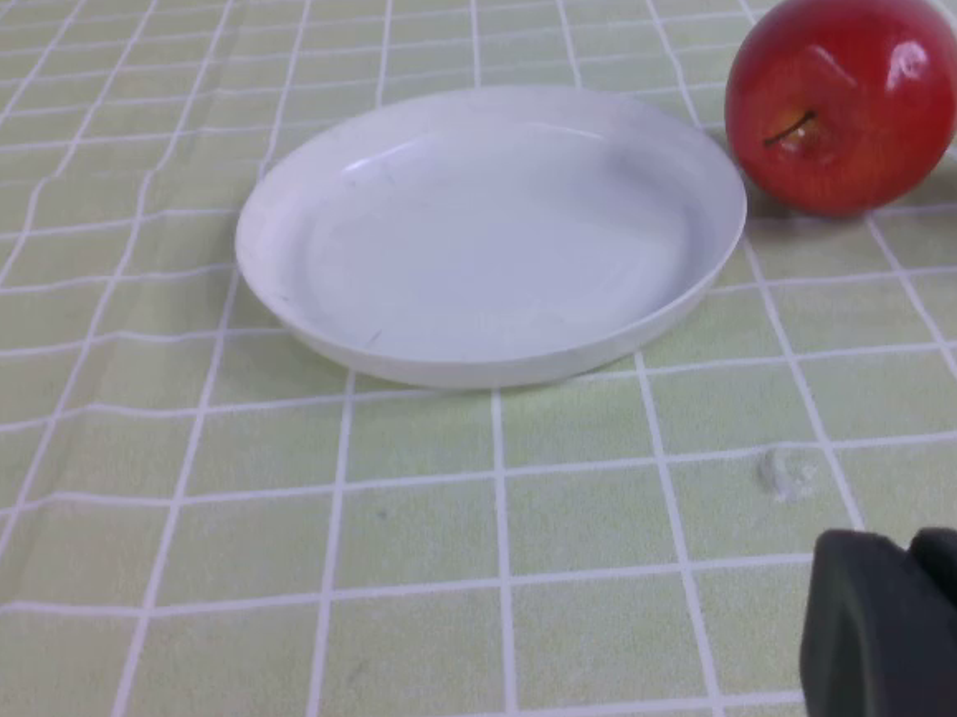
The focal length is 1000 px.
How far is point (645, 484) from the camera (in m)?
0.295
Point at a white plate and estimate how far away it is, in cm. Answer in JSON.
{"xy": [490, 233], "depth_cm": 39.2}
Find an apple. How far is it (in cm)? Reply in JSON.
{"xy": [845, 96], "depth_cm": 34.2}
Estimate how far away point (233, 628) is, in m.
0.270
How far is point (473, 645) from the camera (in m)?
0.260
